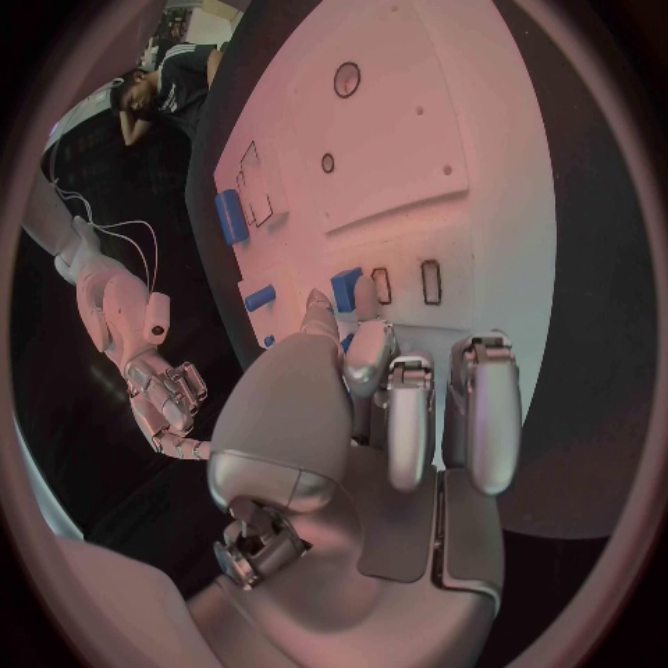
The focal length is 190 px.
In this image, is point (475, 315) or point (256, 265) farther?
point (256, 265)

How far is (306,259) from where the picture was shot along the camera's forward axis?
0.541 ft

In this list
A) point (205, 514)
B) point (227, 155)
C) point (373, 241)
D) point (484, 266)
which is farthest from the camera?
point (205, 514)

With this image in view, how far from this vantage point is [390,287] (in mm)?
126

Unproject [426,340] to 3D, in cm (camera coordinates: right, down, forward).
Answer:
(6.3, 0.2, 12.6)

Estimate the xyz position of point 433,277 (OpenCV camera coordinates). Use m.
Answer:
(0.058, -0.028, 0.105)

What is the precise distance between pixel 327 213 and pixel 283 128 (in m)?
0.077

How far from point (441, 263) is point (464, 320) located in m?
0.032

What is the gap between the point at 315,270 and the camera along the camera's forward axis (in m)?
0.164

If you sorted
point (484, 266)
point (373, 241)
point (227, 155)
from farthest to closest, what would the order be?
point (227, 155) > point (373, 241) > point (484, 266)

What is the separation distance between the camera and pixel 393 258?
11.6 cm

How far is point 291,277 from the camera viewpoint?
0.616 feet

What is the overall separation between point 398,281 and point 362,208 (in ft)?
0.149

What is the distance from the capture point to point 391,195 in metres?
0.098

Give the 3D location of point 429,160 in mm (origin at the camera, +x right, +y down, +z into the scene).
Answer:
(49, -75, 78)

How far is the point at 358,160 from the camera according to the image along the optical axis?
0.100 metres

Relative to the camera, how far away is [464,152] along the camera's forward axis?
6.6 cm

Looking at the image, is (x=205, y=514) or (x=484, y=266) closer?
(x=484, y=266)

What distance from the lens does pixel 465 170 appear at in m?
0.070

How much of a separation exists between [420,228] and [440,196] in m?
0.020

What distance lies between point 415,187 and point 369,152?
0.034 meters
